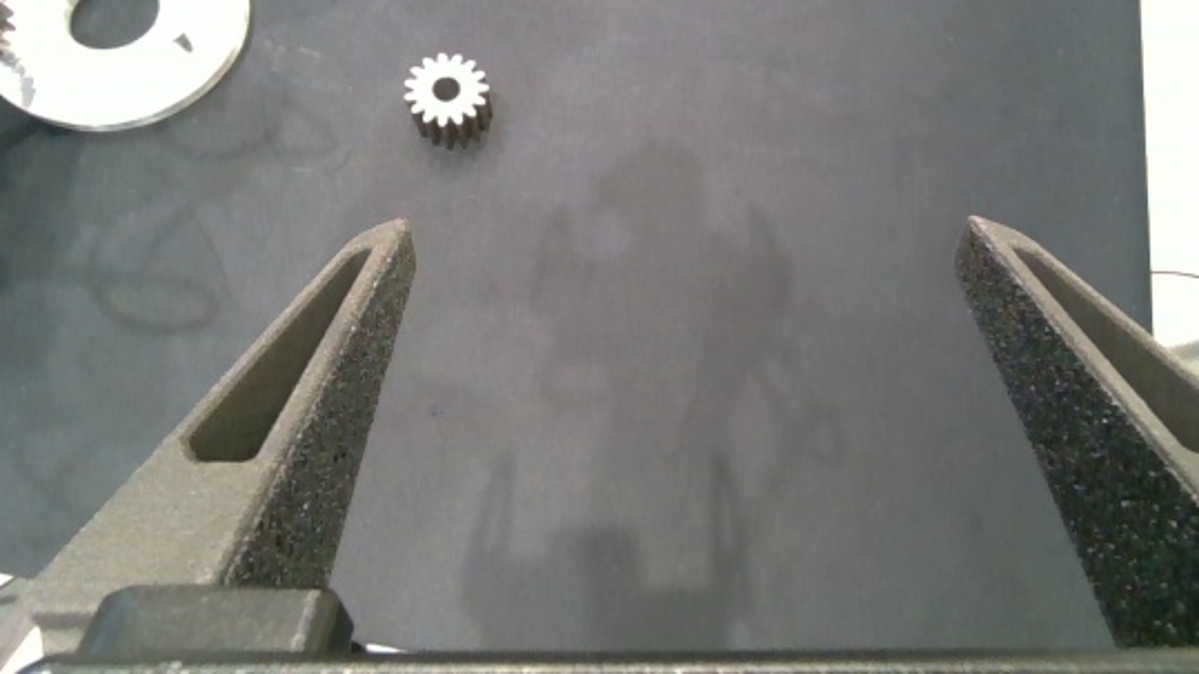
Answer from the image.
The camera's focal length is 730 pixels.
Operator: Work out how far the gear near 448,92 is from the camera's viewpoint. (in mm) Tell me briefly.
Robot: Close to 377 millimetres.
Operator: Please work out how wide the gear near 448,92 is. (in mm) Tell me briefly.
Robot: Just about 42 millimetres.
